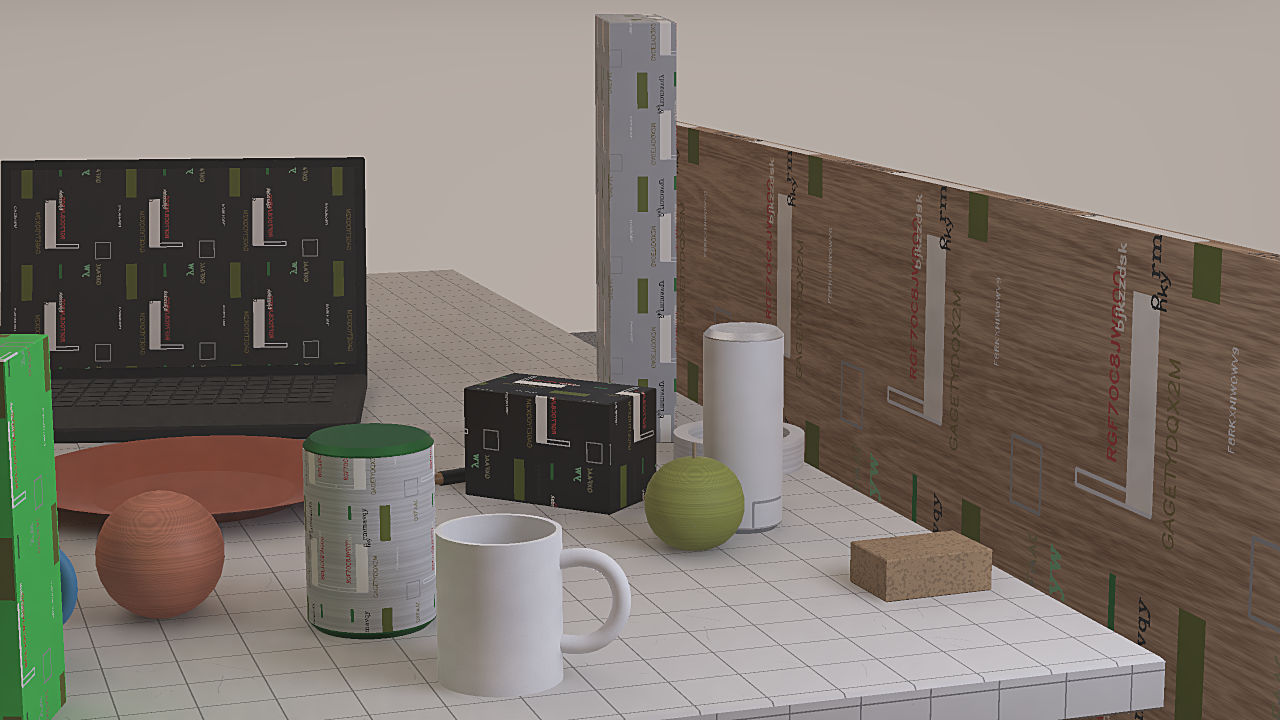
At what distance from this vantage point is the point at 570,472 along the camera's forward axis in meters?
1.58

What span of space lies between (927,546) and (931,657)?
139mm

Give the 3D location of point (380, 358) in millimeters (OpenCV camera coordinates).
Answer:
(-242, -1, 2151)

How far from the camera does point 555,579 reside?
1.20 metres

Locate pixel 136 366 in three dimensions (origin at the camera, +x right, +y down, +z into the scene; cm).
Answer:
(-43.6, 0.6, 199.6)

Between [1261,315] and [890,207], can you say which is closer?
[1261,315]

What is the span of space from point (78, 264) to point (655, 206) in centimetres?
55.7

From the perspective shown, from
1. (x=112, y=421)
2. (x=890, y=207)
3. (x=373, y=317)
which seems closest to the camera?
(x=112, y=421)

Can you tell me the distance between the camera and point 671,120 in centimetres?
174.5

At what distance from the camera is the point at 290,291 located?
201.2 cm

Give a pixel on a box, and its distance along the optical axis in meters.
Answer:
(920, 566), 1.366 meters

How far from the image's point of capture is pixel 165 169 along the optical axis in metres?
2.01

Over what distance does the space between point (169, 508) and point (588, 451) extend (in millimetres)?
348

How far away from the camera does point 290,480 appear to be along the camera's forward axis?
1651 millimetres

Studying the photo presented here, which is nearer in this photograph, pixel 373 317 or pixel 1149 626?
pixel 1149 626

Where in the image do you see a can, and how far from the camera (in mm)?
[746, 414], 1500 mm

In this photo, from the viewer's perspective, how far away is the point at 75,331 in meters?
2.00

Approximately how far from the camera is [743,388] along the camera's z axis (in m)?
1.50

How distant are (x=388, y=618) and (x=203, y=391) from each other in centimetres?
69.0
